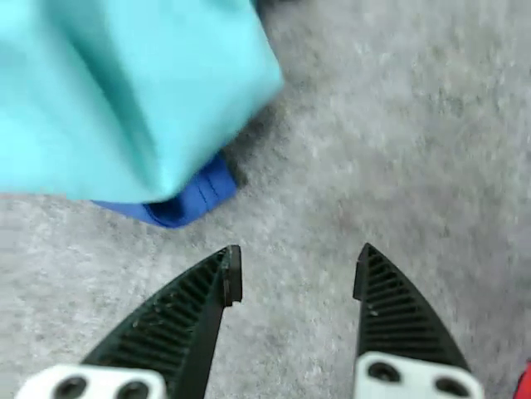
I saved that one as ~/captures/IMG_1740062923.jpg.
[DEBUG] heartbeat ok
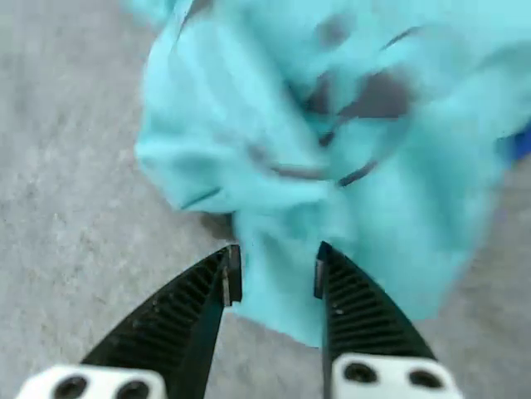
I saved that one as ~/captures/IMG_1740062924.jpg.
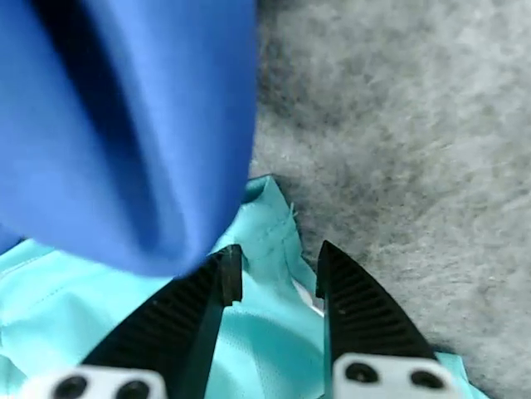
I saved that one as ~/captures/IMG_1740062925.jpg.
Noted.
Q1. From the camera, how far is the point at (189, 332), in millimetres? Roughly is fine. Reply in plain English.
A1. The distance between the lens and the point at (189, 332) is 89 millimetres.

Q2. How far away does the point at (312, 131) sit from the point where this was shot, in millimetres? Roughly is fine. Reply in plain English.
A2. From the look of it, the point at (312, 131) is 110 millimetres from the camera.

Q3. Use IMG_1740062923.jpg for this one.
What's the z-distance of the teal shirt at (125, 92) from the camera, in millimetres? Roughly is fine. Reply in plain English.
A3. The camera is separated from the teal shirt at (125, 92) by 115 millimetres.

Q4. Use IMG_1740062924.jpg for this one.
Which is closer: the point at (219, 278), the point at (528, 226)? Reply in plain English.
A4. Measured from the camera, the closer of the point at (219, 278) and the point at (528, 226) is the point at (219, 278).

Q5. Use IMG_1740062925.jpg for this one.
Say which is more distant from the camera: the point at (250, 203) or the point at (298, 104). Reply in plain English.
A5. Between the point at (250, 203) and the point at (298, 104), the object deeper in the scene is the point at (250, 203).

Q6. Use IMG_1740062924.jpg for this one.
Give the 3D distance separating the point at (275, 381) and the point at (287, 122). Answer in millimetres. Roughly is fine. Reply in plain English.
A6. From the point at (275, 381) to the point at (287, 122) it is 159 millimetres.

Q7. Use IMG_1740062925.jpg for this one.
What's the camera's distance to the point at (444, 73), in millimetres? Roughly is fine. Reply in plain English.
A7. The camera is separated from the point at (444, 73) by 96 millimetres.

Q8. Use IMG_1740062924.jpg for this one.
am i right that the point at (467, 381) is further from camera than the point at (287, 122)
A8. Yes.

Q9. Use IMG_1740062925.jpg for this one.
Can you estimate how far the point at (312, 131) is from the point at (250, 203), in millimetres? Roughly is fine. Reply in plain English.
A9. The real-world distance between the point at (250, 203) and the point at (312, 131) is approximately 34 millimetres.

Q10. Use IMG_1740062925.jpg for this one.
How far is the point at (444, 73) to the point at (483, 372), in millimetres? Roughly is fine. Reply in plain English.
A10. distance from the point at (444, 73) to the point at (483, 372) is roughly 150 millimetres

